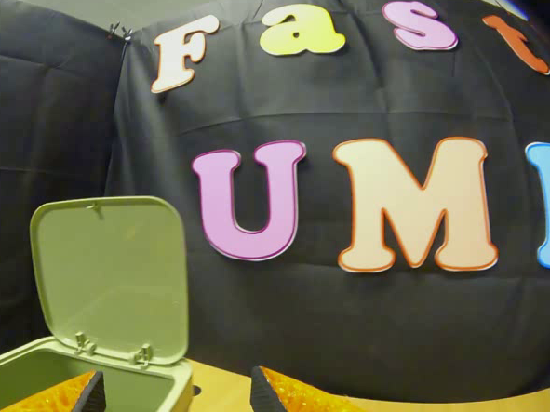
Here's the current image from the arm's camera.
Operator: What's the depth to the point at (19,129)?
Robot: 26.3 in
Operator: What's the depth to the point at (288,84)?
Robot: 28.2 in
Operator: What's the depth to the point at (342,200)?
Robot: 25.4 in
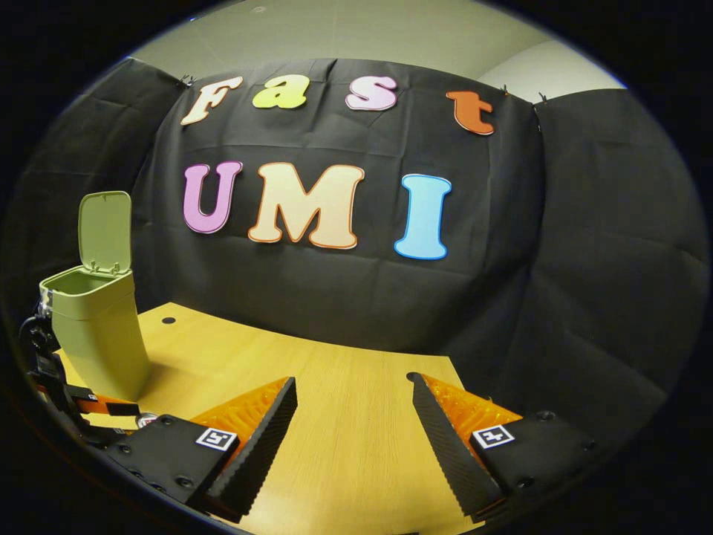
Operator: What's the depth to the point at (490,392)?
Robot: 29.8 in
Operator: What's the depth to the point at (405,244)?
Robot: 27.8 in
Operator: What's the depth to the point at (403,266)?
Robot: 28.1 in
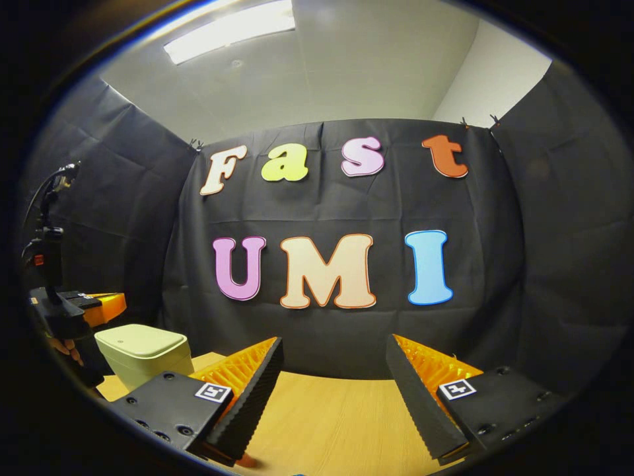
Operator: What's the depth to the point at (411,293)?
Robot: 25.3 in
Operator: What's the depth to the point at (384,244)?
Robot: 28.2 in
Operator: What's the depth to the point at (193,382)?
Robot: 2.5 in
